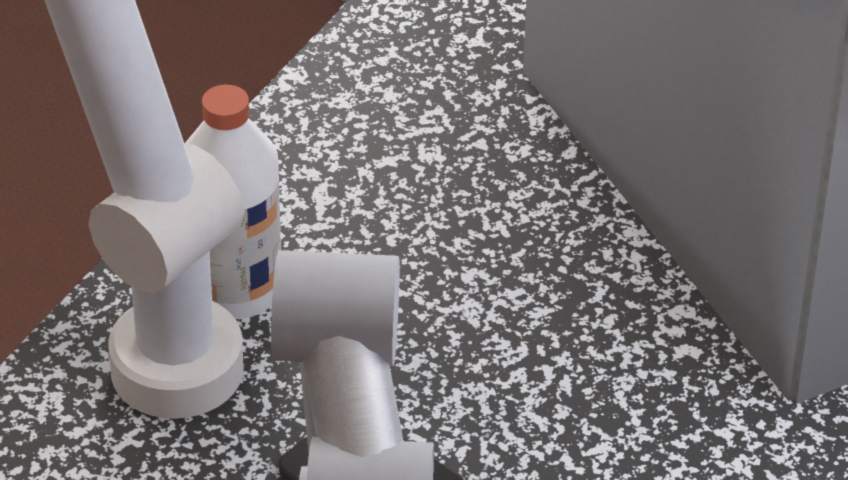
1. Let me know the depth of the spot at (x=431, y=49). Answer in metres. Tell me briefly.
Around 2.20m.
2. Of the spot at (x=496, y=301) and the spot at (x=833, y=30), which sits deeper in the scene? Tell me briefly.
The spot at (x=496, y=301), I'd say.
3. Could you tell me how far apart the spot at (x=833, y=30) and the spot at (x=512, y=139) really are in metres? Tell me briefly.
Close to 0.44m.
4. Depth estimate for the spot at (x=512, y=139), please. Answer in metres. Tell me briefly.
It's about 2.13m away.
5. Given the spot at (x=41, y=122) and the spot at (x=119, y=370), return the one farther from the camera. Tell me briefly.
Looks like the spot at (x=41, y=122).
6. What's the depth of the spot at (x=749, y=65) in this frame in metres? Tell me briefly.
1.85m, roughly.
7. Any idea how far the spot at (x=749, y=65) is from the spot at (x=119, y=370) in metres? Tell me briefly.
roughly 0.45m
